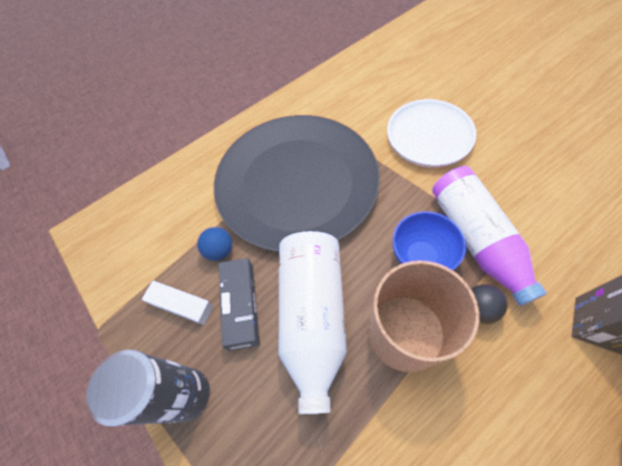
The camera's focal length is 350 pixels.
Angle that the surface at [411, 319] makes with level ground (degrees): 0
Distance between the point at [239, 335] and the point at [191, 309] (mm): 68
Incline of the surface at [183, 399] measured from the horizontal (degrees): 90
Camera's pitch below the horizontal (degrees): 62
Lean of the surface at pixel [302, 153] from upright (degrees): 90
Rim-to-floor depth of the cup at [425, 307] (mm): 100
